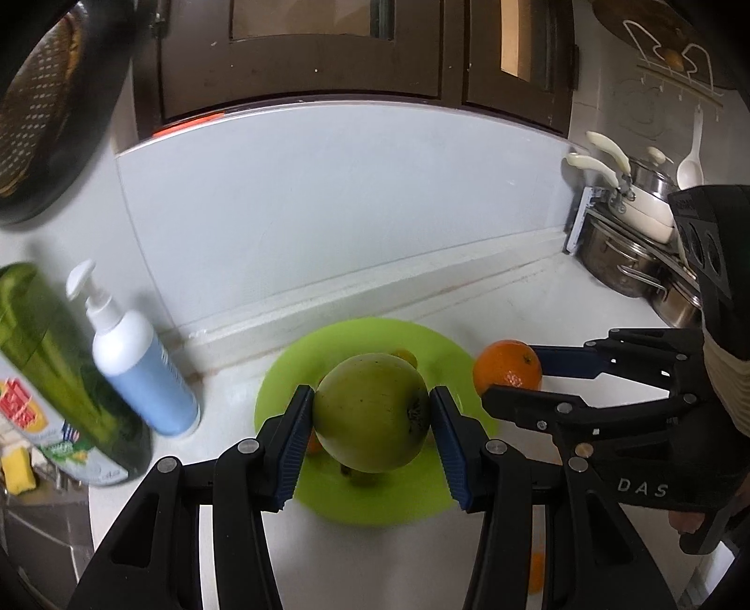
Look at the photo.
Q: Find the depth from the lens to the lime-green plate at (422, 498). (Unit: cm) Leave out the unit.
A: 18.5
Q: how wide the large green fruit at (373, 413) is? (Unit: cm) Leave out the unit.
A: 4.5
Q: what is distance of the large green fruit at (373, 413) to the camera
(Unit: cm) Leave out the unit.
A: 9.3
